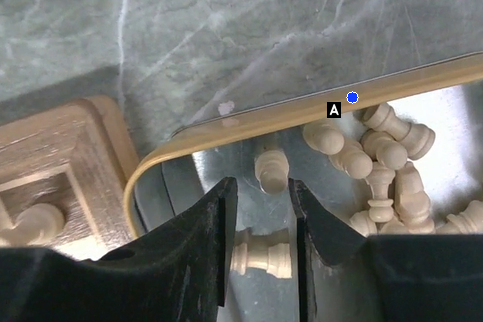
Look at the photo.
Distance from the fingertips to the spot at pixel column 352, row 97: 5 centimeters.
